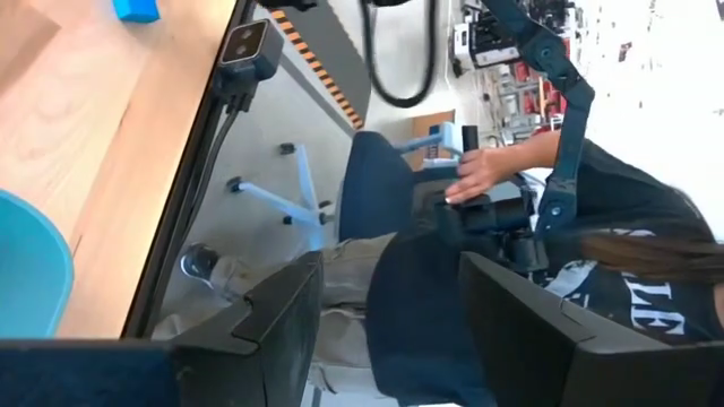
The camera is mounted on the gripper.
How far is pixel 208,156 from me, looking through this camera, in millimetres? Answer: 323mm
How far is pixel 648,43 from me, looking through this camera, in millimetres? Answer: 3284mm
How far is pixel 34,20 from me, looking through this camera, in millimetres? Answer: 221mm
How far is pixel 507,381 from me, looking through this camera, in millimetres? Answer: 81mm
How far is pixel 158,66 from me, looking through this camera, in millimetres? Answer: 289mm
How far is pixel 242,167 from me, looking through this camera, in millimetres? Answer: 1355mm
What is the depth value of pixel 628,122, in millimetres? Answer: 3414mm
